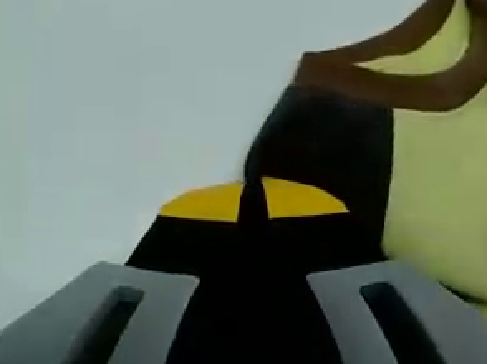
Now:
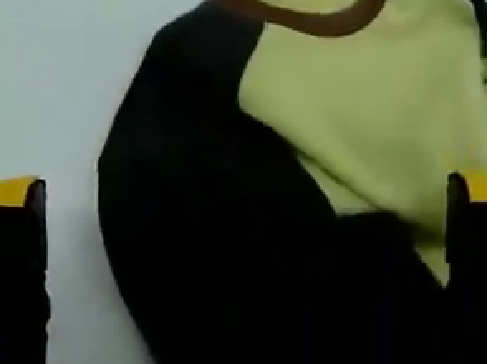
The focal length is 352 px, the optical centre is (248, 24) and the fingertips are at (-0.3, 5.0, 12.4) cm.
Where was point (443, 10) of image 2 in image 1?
out of view
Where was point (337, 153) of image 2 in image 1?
out of view
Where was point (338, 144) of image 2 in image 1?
out of view
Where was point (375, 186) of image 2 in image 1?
out of view
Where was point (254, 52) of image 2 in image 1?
[393, 161]
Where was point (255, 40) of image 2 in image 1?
[390, 141]
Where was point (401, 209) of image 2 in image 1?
out of view
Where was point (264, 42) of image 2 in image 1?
[399, 140]
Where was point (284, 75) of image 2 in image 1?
[430, 183]
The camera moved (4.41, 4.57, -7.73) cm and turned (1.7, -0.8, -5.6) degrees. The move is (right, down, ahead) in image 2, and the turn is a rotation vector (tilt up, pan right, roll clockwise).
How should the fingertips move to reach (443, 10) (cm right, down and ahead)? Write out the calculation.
Same point in image 1: out of view, so can't triangulate
Depth ≈ 23.3 cm
Right of the camera ≈ 14.5 cm
Down from the camera ≈ -1.0 cm
Offset = (right, down, depth) - fingertips = (14.5, -1.0, 23.3) - (-0.3, 5.0, 12.4) = (14.8, -6.0, 10.9) cm
Between the fingers? no
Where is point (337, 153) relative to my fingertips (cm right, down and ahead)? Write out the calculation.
Same point in image 1: out of view, so can't triangulate
Depth ≈ 14.6 cm
Right of the camera ≈ 4.0 cm
Down from the camera ≈ 5.7 cm
Offset = (right, down, depth) - fingertips = (4.0, 5.7, 14.6) - (-0.3, 5.0, 12.4) = (4.3, 0.7, 2.2) cm
Between the fingers? no
